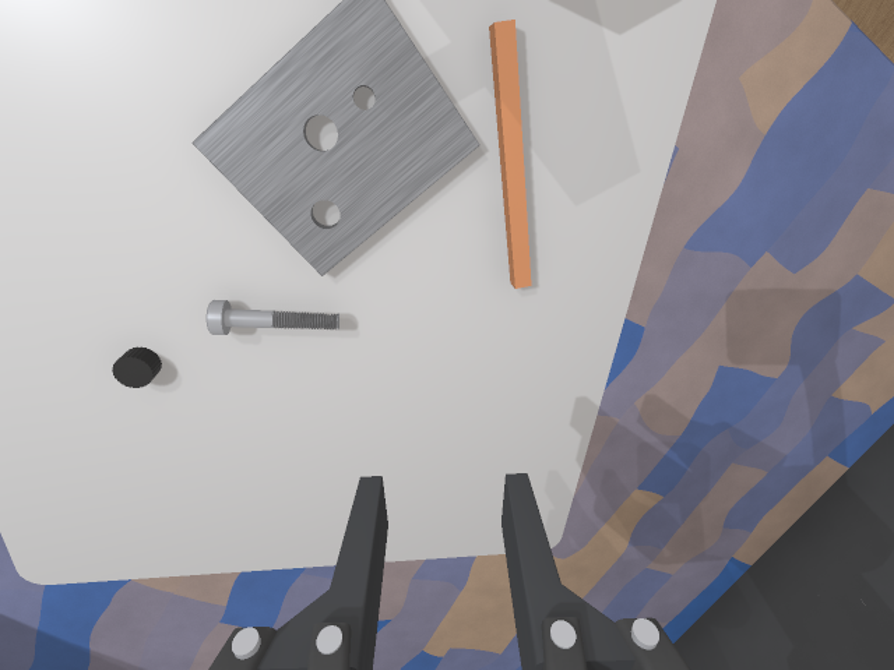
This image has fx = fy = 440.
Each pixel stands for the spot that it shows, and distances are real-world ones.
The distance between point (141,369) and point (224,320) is 5.5 cm.
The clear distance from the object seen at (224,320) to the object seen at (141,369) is 3.9 cm.
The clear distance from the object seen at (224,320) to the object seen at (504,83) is 10.2 cm.
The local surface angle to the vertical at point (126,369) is 90 deg.
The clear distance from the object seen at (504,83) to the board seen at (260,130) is 1.2 cm.
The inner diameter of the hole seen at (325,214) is 1.5 cm.
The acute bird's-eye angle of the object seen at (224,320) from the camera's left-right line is 6 deg.
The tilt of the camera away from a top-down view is 27 deg.
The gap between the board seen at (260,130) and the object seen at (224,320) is 2.0 cm.
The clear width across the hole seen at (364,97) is 1.0 cm.
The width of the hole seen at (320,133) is 1.6 cm.
